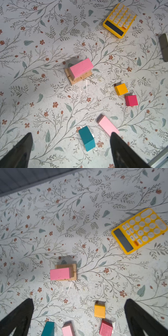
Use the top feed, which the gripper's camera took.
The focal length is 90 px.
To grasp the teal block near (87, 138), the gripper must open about 3.1 centimetres.
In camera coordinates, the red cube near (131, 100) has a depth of 29.6 centimetres.
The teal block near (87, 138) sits 25.5 centimetres from the camera.
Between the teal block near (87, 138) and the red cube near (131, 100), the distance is 17.5 centimetres.
